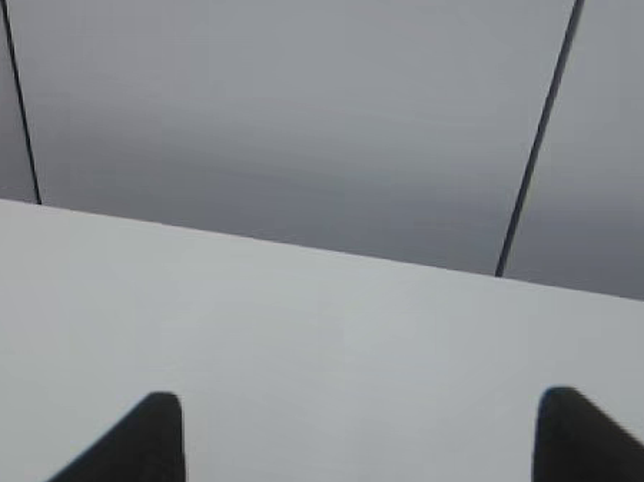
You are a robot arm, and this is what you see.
(1) What's the camera's distance to pixel (402, 398)?
a. 309 mm
b. 646 mm
Solution: a
(2) Depth estimate for pixel (171, 198), please.
a. 752 mm
b. 1084 mm
c. 361 mm
d. 521 mm
Solution: d
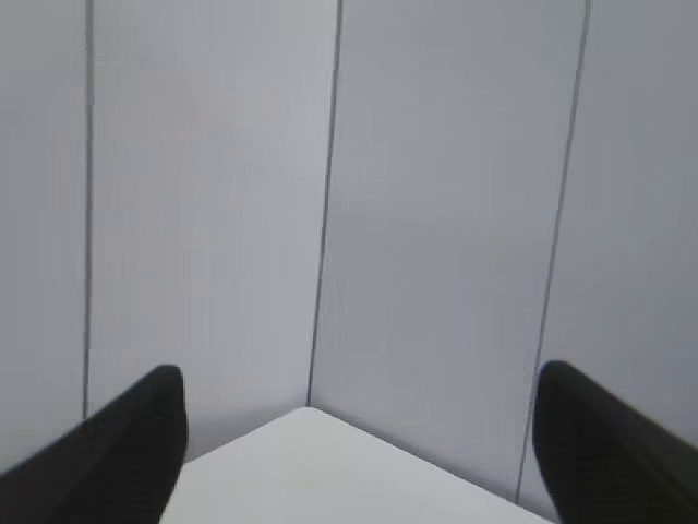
(3) What's the camera's distance to pixel (231, 316)?
a. 672 mm
b. 2267 mm
c. 4163 mm
d. 1235 mm
Solution: a
(4) Depth estimate for pixel (337, 413), please.
a. 782 mm
b. 550 mm
Solution: a
